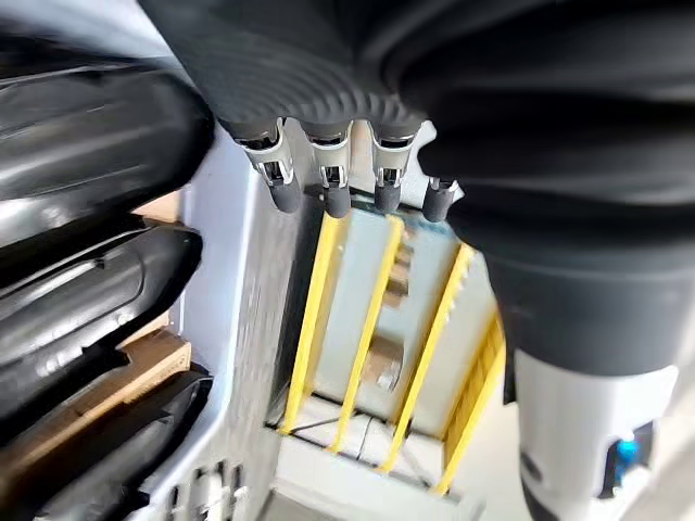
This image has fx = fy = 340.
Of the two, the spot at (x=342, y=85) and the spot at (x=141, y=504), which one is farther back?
The spot at (x=141, y=504)
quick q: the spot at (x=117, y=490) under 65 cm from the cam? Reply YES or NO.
YES
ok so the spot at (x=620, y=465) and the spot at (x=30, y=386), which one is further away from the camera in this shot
The spot at (x=30, y=386)
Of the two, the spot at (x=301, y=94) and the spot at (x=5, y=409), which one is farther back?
The spot at (x=5, y=409)
